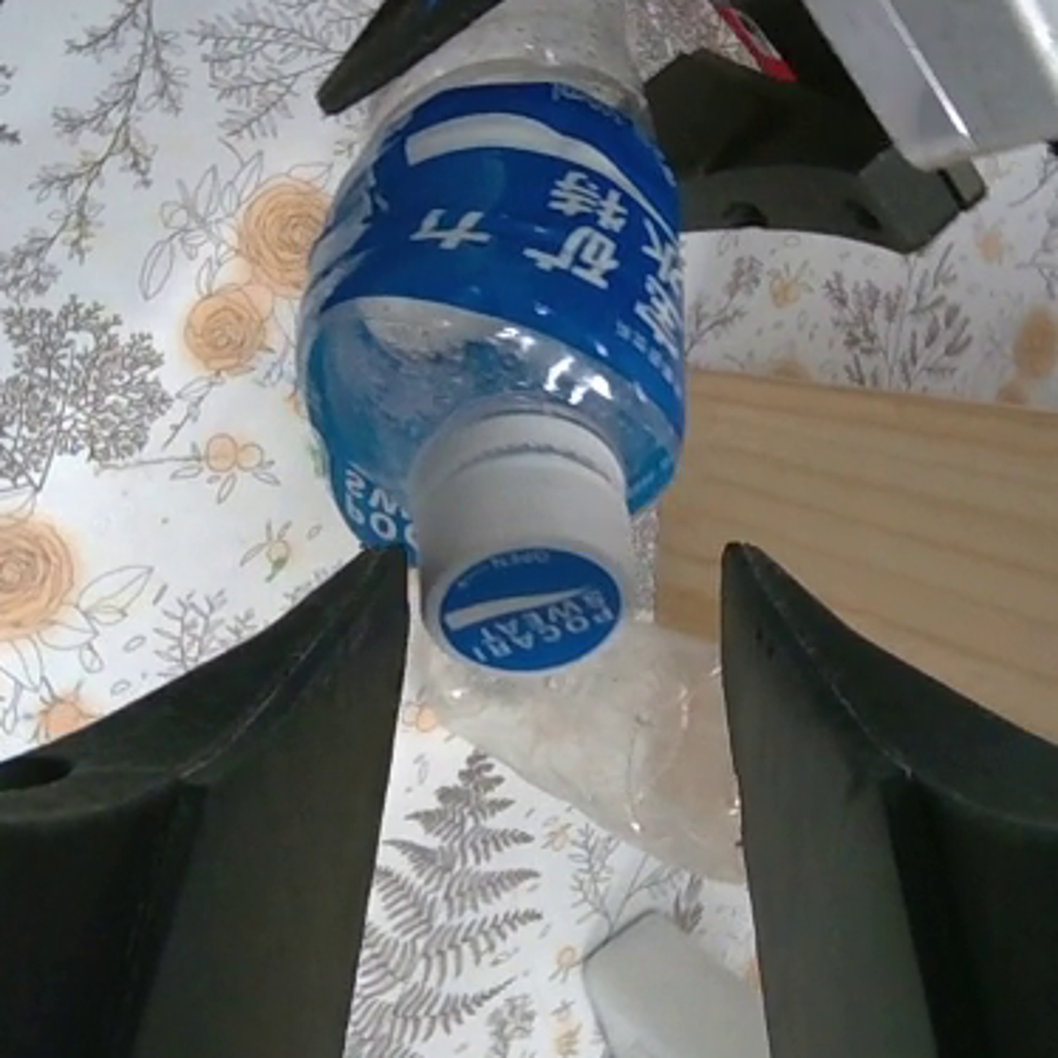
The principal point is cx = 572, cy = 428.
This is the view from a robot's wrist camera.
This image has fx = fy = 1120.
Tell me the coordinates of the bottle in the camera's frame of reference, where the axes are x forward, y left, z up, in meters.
0.157, 0.011, 0.017
